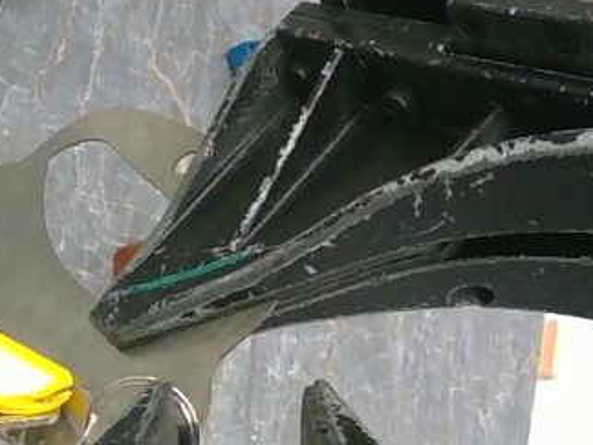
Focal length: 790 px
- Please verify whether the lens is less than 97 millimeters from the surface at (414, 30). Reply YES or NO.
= NO
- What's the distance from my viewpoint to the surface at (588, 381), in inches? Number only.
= 35.6
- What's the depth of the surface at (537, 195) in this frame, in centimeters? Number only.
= 13.5
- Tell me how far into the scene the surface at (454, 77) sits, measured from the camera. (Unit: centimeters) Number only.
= 14.9
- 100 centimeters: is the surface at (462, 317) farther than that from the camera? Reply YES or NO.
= NO
